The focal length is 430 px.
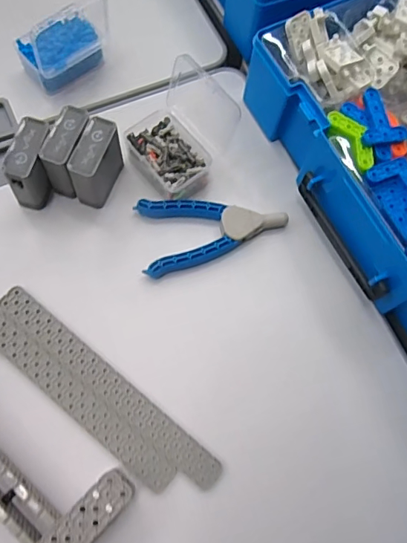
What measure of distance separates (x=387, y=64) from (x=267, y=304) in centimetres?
23.0

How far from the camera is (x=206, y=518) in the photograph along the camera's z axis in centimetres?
30.4

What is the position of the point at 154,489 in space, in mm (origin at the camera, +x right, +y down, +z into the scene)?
(-37, 166, 308)

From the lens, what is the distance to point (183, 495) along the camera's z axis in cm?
30.8

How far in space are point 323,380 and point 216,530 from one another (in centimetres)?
14.3

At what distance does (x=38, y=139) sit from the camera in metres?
0.362

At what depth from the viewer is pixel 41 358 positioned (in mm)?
337

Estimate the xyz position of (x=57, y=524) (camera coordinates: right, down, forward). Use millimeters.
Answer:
(-98, 169, 265)

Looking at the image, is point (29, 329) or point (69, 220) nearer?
point (29, 329)

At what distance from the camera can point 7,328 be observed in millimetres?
344

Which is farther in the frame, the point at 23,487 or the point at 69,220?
the point at 69,220

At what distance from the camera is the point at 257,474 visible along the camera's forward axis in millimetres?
318

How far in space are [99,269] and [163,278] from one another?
0.055m

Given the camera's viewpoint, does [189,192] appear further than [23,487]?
Yes

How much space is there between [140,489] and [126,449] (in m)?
0.032

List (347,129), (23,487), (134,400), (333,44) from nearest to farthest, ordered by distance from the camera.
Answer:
(23,487) → (134,400) → (347,129) → (333,44)

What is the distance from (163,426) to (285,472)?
0.329 feet

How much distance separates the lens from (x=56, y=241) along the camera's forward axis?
381 millimetres

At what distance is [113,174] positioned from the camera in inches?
15.28

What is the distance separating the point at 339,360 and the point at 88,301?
0.214 meters

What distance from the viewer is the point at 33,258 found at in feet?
1.217

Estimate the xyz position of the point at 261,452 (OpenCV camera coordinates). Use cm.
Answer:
(4.5, 14.1, 32.4)

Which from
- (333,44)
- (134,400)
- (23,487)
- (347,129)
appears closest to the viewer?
(23,487)
